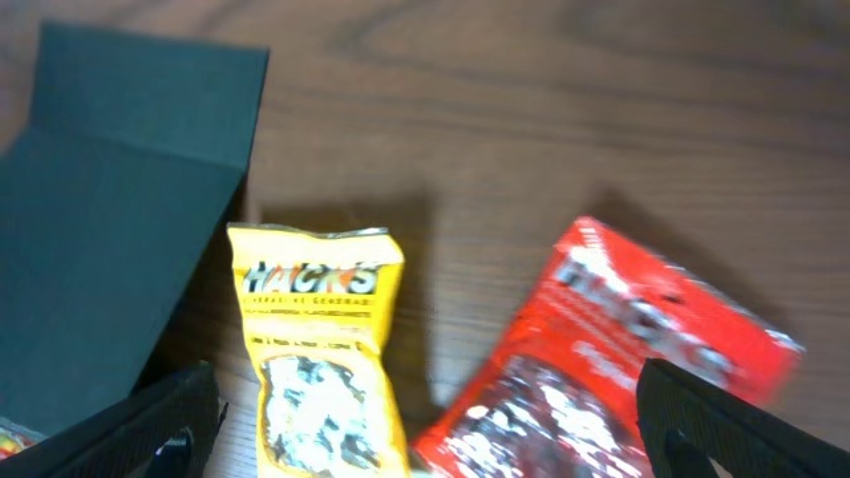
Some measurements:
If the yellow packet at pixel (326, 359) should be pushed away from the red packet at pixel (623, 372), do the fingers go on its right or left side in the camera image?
Right

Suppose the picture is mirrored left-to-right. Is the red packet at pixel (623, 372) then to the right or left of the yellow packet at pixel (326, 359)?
Left

